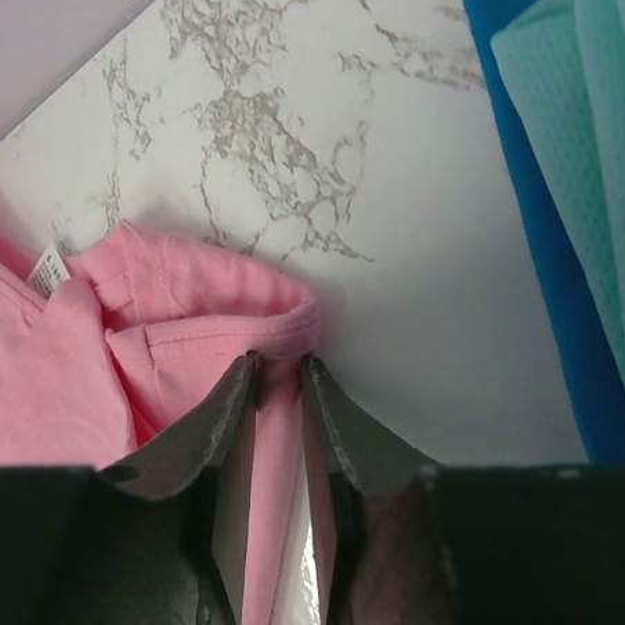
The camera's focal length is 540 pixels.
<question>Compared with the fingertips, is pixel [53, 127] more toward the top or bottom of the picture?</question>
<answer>Pixel [53, 127] is nearer the top of the picture than the fingertips.</answer>
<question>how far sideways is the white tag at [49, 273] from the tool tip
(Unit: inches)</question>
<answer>For the white tag at [49, 273]: 3.7 inches left.</answer>
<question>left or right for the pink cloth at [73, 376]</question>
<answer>The pink cloth at [73, 376]? left.</answer>
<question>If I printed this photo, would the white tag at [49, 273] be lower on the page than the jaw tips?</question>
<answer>Nope.</answer>
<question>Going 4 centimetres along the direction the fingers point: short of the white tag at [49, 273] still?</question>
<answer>Yep</answer>
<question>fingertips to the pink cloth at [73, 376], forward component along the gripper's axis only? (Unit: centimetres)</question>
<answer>2.6 centimetres.</answer>
